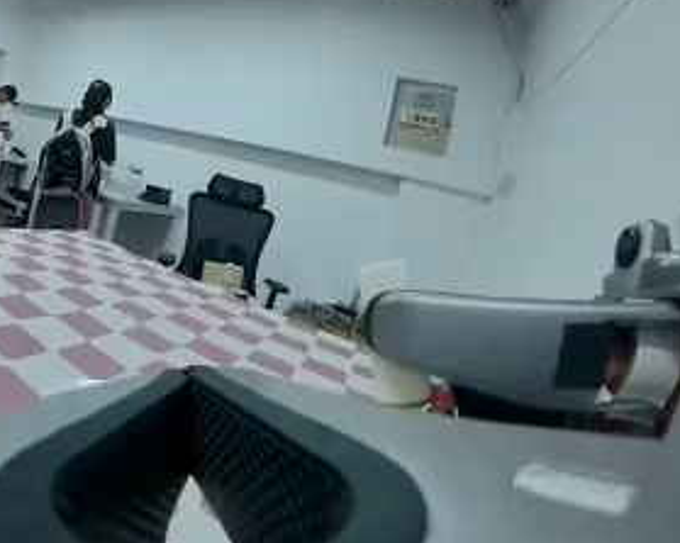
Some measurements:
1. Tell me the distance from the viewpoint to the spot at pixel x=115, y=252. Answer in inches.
37.3 inches from the camera.
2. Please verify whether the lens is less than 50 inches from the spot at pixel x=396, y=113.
no
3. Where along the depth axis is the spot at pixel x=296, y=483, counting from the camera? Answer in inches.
Depth: 3.3 inches.
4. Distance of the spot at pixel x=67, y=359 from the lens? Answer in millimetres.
It's about 391 millimetres away.
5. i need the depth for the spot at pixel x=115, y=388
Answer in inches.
It's 3.2 inches away.
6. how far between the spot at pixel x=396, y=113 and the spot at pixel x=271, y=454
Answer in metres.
Straight line: 3.032 metres.
